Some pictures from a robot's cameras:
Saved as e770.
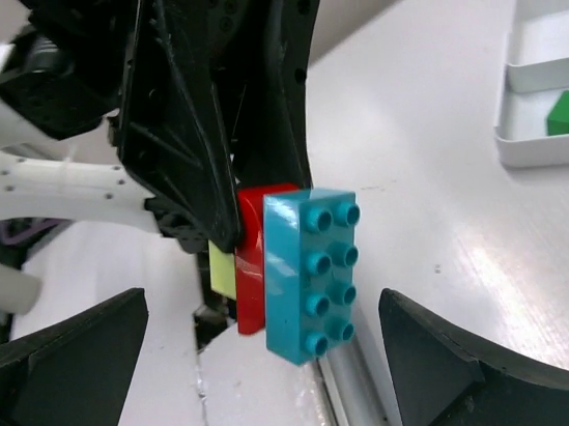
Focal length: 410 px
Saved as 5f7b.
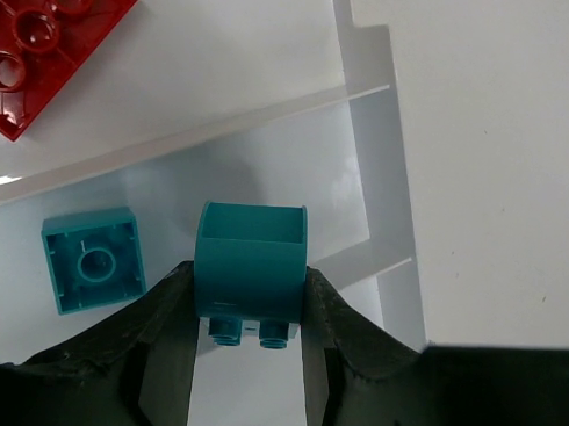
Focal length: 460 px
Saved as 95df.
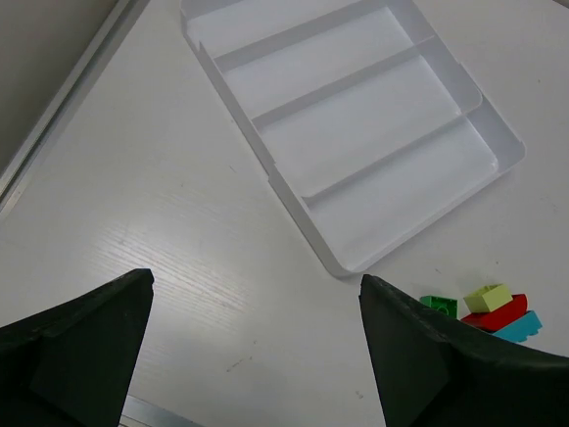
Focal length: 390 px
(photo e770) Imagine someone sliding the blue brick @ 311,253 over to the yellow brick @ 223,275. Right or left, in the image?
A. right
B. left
B. left
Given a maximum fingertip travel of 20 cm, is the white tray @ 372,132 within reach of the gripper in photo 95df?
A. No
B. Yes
A. No
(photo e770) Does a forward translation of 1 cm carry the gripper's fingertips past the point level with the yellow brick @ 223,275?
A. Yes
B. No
B. No
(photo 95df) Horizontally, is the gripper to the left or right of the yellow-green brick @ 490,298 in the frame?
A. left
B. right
A. left
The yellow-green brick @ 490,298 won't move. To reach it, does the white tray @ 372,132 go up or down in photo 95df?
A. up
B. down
B. down
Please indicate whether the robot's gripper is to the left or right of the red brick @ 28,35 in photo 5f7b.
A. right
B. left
A. right
